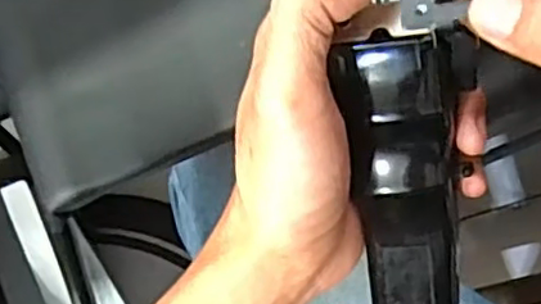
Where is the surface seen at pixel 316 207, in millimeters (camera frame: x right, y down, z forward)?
(16, 19, 271)

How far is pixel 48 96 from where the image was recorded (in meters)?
0.544

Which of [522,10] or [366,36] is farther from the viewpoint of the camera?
[366,36]

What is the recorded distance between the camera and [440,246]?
308 mm

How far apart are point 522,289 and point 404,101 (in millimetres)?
727

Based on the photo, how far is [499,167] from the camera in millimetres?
1084

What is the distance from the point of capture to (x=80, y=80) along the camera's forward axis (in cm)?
53.9

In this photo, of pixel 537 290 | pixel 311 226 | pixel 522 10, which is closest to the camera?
pixel 522 10

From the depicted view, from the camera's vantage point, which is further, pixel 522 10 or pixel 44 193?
pixel 44 193

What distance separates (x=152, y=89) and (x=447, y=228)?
0.887ft

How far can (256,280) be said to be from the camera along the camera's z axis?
28.5cm

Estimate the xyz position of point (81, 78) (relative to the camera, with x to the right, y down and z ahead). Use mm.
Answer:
(-126, -49, 539)

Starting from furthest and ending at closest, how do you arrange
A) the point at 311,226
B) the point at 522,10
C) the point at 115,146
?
the point at 115,146 > the point at 311,226 > the point at 522,10

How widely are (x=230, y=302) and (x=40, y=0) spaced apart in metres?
0.331

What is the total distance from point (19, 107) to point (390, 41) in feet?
1.143

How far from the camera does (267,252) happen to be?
28.1cm

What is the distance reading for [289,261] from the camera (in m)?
0.283

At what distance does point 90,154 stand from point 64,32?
3.32 inches

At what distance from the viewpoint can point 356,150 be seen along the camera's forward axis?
0.293m

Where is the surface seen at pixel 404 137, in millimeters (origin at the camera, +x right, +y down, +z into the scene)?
(53, -6, 314)

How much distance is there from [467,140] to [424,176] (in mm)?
23

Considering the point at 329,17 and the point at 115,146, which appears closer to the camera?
the point at 329,17

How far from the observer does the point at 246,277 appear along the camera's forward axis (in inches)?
11.19
